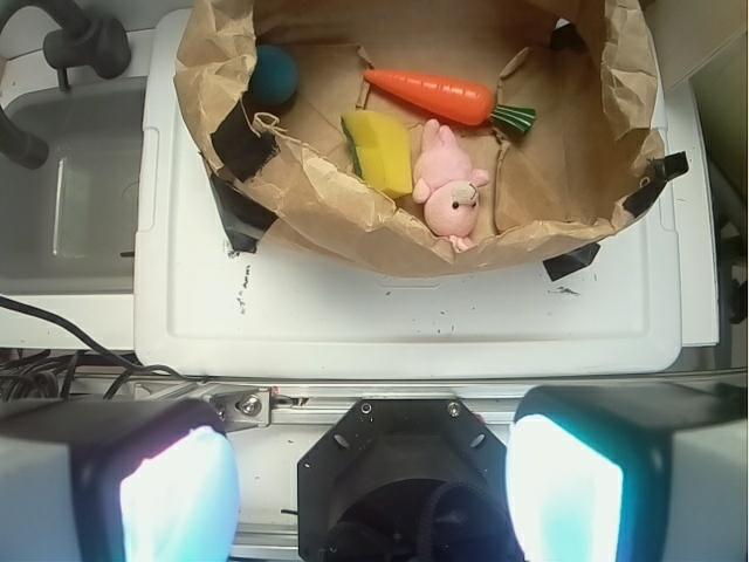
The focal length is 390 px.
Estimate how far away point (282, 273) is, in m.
0.28
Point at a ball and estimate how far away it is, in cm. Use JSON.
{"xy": [274, 73], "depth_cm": 25.9}
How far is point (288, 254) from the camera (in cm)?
28.2
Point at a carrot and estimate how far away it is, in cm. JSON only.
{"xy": [440, 95], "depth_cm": 26.7}
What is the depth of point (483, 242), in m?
0.15
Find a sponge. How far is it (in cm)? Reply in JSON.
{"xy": [380, 152], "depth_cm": 25.4}
